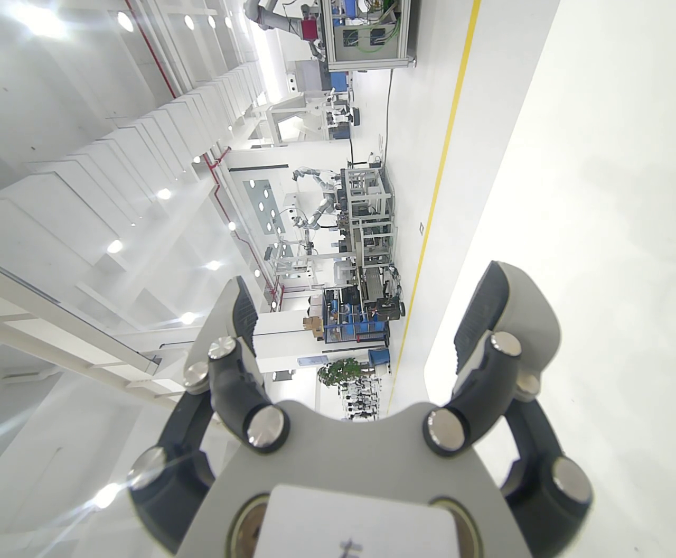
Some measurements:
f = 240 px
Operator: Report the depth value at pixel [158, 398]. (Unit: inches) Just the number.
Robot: 186.0
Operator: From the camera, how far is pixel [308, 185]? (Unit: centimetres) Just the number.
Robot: 595.9
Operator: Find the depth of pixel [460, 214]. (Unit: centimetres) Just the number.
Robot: 193.0
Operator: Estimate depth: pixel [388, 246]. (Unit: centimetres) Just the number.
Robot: 458.7
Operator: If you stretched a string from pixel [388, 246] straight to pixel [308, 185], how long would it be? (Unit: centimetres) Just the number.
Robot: 282.2
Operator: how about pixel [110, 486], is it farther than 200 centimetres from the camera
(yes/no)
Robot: yes
